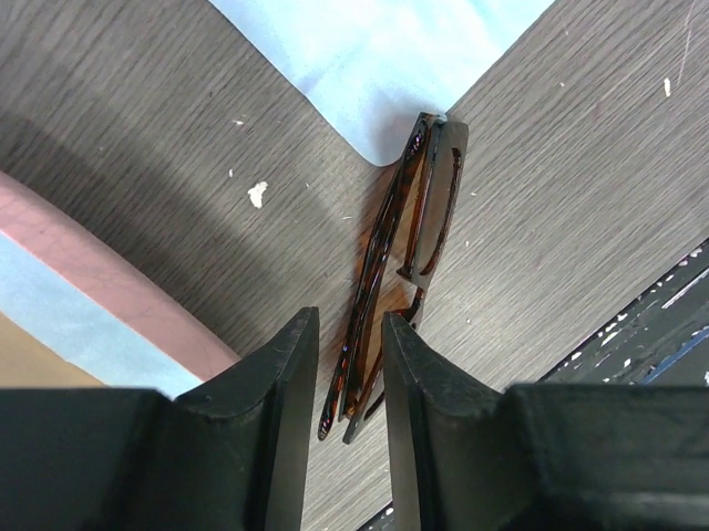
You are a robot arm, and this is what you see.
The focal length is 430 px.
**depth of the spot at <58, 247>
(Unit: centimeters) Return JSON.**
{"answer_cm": 11.2}

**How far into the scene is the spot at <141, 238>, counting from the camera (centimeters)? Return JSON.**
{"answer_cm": 16.5}

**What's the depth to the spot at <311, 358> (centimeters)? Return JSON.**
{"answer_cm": 12.2}

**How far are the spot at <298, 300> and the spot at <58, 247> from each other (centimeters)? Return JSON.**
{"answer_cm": 9.8}

